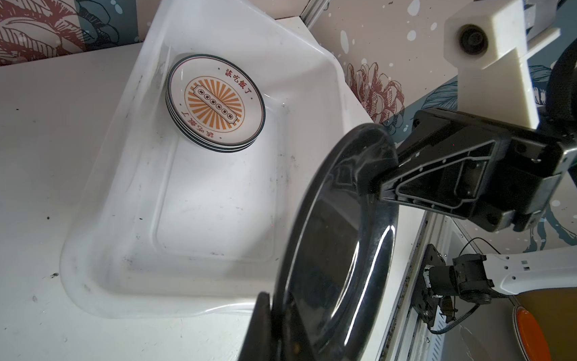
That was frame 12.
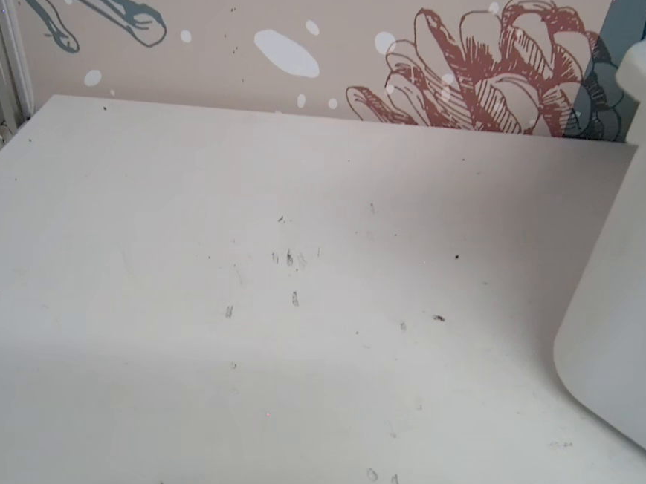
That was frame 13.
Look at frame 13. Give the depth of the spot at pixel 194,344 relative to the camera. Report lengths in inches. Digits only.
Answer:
10.1
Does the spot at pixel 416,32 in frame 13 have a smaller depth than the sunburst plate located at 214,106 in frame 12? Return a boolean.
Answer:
False
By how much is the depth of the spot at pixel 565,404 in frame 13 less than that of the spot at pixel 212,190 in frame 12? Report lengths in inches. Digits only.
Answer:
4.6
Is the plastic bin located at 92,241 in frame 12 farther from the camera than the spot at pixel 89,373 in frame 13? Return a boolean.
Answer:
False
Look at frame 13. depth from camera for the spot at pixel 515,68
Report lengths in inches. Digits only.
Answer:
20.0
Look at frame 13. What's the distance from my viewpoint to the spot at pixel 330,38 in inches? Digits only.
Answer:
19.1
